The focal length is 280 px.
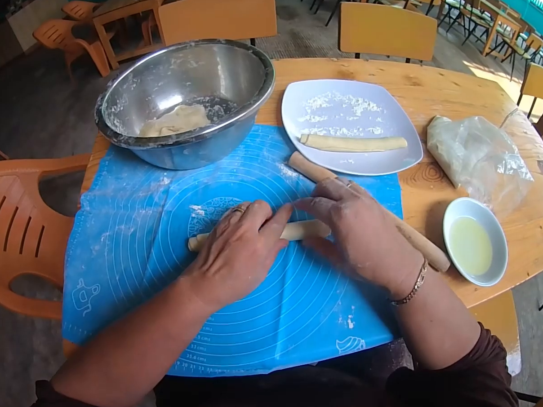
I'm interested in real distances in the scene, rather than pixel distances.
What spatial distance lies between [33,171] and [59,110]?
49.82 inches

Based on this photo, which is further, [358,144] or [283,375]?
[358,144]

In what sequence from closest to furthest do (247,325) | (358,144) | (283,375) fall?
(247,325) < (283,375) < (358,144)

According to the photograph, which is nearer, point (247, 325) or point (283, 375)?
point (247, 325)

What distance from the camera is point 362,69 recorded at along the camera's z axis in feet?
1.845

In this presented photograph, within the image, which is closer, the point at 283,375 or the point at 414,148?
the point at 283,375

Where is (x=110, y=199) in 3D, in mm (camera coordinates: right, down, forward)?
(-242, -10, 368)

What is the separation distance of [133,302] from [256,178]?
0.790 feet

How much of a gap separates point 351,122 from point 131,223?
388mm

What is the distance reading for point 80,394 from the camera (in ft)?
0.572

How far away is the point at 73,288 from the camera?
302mm

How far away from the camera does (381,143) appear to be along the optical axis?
0.414m

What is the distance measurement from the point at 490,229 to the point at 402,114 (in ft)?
0.857

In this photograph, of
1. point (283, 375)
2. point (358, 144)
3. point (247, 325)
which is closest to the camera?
point (247, 325)

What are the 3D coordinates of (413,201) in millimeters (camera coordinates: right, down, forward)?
(216, -6, 382)

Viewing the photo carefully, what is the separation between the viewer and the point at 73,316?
0.281m

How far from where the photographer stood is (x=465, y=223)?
0.327 m

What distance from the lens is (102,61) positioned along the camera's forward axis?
1.542 meters

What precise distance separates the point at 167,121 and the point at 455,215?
448 millimetres

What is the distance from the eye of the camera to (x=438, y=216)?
1.216 feet

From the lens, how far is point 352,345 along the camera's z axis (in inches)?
11.20

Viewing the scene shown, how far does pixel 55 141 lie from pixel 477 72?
3.357 metres

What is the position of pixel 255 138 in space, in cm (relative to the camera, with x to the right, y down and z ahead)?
(-2.4, -10.6, 43.9)
